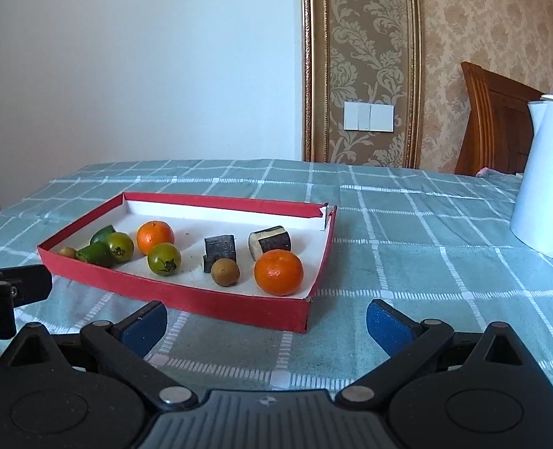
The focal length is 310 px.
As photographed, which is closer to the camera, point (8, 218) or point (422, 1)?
point (8, 218)

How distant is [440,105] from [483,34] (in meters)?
0.426

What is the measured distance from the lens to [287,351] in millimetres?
220

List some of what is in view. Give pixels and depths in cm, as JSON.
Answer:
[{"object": "red tray", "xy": [171, 291], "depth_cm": 24.3}]

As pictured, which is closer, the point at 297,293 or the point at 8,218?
the point at 297,293

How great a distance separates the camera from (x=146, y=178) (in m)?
0.615

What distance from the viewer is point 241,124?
3.155 feet

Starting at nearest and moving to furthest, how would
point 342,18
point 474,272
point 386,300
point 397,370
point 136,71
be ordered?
point 397,370 < point 386,300 < point 474,272 < point 342,18 < point 136,71

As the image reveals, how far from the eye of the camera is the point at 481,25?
86.1 centimetres

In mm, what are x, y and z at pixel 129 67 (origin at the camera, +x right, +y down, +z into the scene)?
(-470, -511, 828)

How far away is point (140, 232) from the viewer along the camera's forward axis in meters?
0.325

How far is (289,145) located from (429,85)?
571 millimetres

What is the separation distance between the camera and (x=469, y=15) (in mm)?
842

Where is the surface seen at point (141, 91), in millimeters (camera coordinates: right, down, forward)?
(-431, -432, 870)

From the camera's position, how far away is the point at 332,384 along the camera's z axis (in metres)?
0.192

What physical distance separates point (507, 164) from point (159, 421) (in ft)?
4.400

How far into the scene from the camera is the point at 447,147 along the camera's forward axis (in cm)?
105.2

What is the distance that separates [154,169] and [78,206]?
24.4 cm
